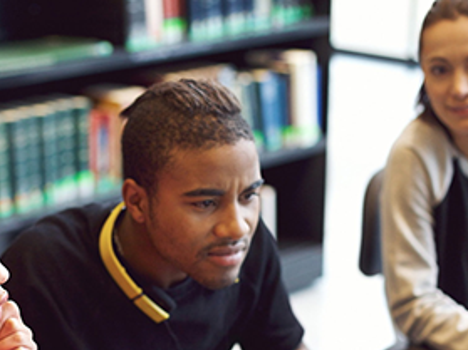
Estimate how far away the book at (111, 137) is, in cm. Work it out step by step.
Endpoints: (115, 84), (108, 193)
Actual span ~ 36.1 cm
Apparent span = sqrt((115 - 108)**2 + (193 - 84)**2) = 109 px
Focal length ~ 850 px
Depth = focal length * actual span / apparent span = 850 * 36.1 / 109 = 281.5 cm
